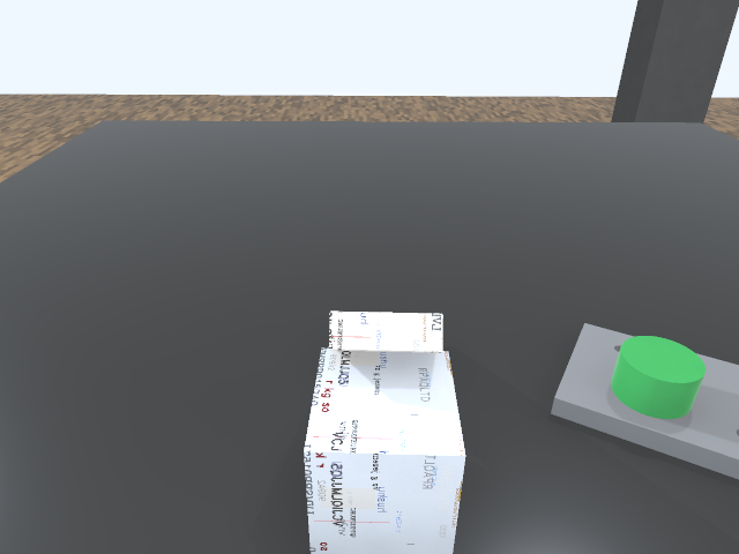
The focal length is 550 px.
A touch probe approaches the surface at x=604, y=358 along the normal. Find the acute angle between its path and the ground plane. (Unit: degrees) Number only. 90
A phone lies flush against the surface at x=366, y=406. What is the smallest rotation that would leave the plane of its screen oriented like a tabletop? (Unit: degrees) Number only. 0
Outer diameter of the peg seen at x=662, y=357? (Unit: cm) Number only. 4
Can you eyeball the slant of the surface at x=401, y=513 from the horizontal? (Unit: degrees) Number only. 90
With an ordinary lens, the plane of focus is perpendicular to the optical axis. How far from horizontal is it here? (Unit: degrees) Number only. 61
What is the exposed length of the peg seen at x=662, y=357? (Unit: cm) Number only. 2
